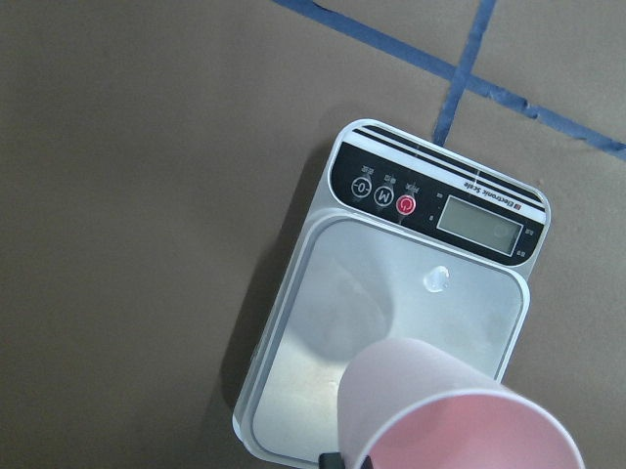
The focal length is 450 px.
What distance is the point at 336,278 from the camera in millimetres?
254

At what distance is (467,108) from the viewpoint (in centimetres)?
29.0

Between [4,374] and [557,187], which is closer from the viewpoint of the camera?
[4,374]

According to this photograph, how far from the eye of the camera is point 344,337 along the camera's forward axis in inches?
10.24

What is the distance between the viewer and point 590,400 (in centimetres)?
33.8

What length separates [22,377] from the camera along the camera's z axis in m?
0.264

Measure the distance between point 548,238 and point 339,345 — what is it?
6.59 inches

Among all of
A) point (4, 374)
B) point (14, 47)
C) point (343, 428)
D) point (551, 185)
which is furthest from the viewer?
point (551, 185)

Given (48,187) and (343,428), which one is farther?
(48,187)

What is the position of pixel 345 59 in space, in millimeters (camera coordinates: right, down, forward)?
(19, -107, 273)

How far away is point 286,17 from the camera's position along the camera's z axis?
264 mm

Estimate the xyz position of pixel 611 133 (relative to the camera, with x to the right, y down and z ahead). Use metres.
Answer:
(0.205, -0.072, 0.311)

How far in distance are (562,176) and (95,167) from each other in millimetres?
297

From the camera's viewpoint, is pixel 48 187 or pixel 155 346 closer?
pixel 48 187

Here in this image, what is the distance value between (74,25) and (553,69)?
0.291 metres

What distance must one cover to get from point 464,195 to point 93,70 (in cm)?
22.4

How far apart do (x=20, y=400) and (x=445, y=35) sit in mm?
337

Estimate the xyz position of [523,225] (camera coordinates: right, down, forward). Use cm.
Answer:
(13.2, -0.8, 28.6)

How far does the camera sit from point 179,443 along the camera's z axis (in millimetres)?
285

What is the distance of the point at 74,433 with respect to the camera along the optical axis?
0.273 metres

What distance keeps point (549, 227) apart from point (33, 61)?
1.089 ft

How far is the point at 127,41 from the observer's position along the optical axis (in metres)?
0.250

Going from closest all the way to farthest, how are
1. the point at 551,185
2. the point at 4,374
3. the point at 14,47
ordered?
the point at 14,47 → the point at 4,374 → the point at 551,185
